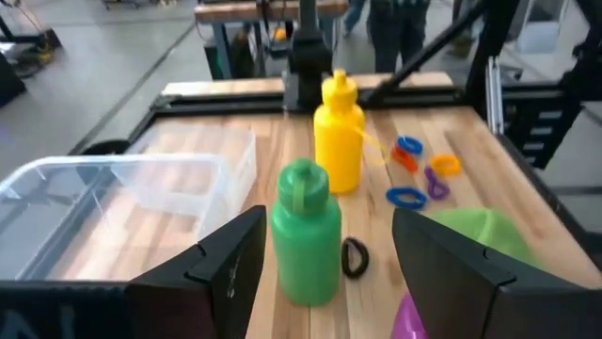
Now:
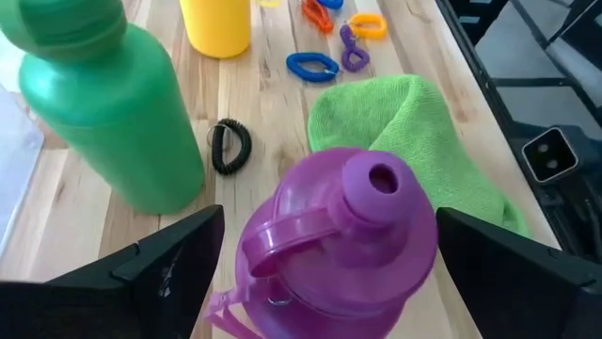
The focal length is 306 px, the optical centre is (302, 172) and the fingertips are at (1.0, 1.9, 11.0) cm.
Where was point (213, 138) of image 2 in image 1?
[342, 251]
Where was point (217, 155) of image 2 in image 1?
[345, 264]
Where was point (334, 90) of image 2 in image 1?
[428, 217]
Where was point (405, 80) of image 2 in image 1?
[484, 212]
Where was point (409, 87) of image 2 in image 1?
[487, 216]
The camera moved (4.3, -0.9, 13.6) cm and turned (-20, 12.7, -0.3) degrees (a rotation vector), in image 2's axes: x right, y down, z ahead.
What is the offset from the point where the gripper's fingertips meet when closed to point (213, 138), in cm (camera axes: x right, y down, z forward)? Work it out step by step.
Same point in image 1: (342, 251)
Lens distortion: small
Corrected for the turn = (342, 251) rotated by (20, -12.7, 0.3) degrees = (273, 142)
Parallax in x = 273 - 213 = 60 px
Pixels from centre = 273 - 302 = -29 px
Depth = (focal length * move right - pixels from centre * move ahead) / parallax = (306 * 4.3 - (-29) * 13.6) / 60 = (1315.8 - (-394.4)) / 60 = 1710.2 / 60 = 28.5 cm
Right of the camera = (x - centre x) * depth / focal length = (213 - 302) * 28.5 / 306 = -8.3 cm
Down from the camera = (y - centre y) * depth / focal length = (138 - 172) * 28.5 / 306 = -3.2 cm
From the fingertips = (right, down, depth) - fingertips = (-8.3, -3.2, 28.5) - (1.0, 1.9, 11.0) = (-9.3, -5.1, 17.5) cm
Between the fingers? no
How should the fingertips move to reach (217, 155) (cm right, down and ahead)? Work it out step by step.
Same point in image 1: (345, 264)
Lens distortion: small
Corrected for the turn = (345, 264) rotated by (20, -12.7, 0.3) degrees = (276, 154)
Parallax in x = 276 - 217 = 59 px
Pixels from centre = 276 - 302 = -26 px
Depth = (focal length * move right - pixels from centre * move ahead) / parallax = (306 * 4.3 - (-26) * 13.6) / 59 = (1315.8 - (-353.6)) / 59 = 1669.4 / 59 = 28.3 cm
Right of the camera = (x - centre x) * depth / focal length = (217 - 302) * 28.3 / 306 = -7.9 cm
Down from the camera = (y - centre y) * depth / focal length = (155 - 172) * 28.3 / 306 = -1.6 cm
From the fingertips = (right, down, depth) - fingertips = (-7.9, -1.6, 28.3) - (1.0, 1.9, 11.0) = (-8.9, -3.5, 17.3) cm
Between the fingers? no
